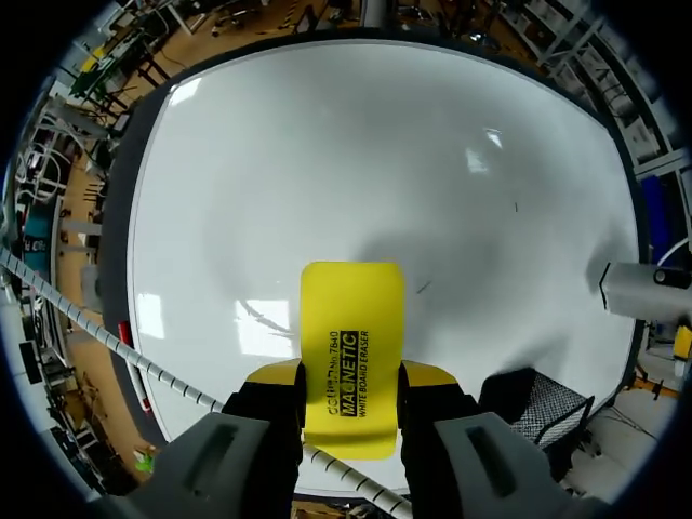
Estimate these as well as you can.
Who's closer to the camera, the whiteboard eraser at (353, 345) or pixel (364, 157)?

whiteboard eraser at (353, 345)

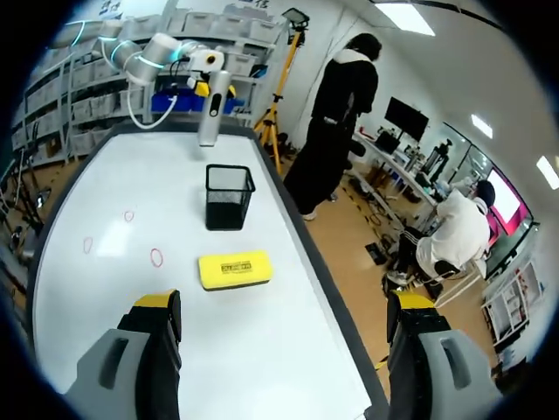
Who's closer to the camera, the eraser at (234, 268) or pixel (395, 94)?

eraser at (234, 268)

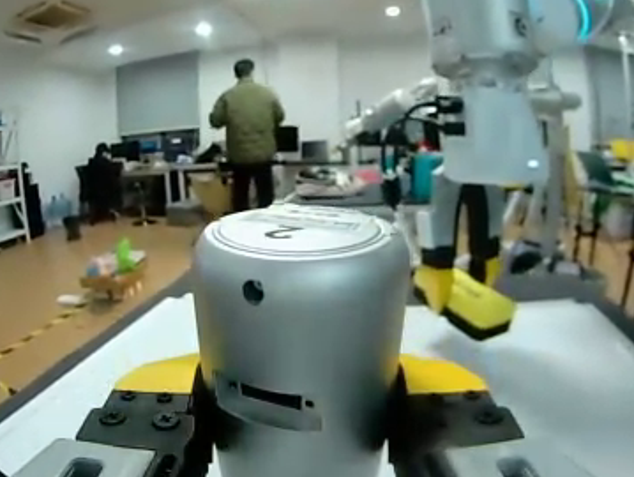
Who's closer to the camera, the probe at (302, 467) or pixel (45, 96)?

probe at (302, 467)

